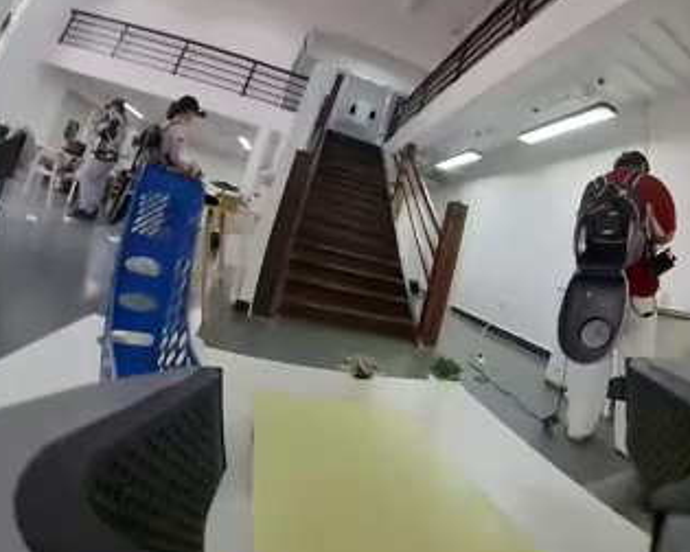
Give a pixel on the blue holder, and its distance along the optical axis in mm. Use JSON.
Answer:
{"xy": [161, 272], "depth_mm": 461}

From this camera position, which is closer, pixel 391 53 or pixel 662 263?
pixel 662 263

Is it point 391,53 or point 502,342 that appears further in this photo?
point 391,53

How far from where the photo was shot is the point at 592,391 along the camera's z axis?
1366mm

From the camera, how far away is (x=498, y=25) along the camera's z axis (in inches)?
106.21

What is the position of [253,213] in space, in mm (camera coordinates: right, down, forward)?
(-731, -469, 2615)

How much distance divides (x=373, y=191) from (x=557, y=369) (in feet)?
11.641

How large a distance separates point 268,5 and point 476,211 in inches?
244.85

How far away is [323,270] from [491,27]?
10.808 feet

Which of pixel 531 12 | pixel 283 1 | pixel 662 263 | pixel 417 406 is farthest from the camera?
pixel 283 1

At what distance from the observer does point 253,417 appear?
488 millimetres

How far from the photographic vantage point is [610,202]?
1.204 metres

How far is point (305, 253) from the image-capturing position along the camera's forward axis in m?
3.329

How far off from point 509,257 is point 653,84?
255.6 centimetres

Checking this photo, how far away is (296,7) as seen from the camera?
5.827 metres

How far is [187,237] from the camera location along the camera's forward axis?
460 millimetres

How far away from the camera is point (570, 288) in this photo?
136.2 centimetres

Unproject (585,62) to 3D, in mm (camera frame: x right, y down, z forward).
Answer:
(1864, -1665, 1795)

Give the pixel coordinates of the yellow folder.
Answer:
(366,518)
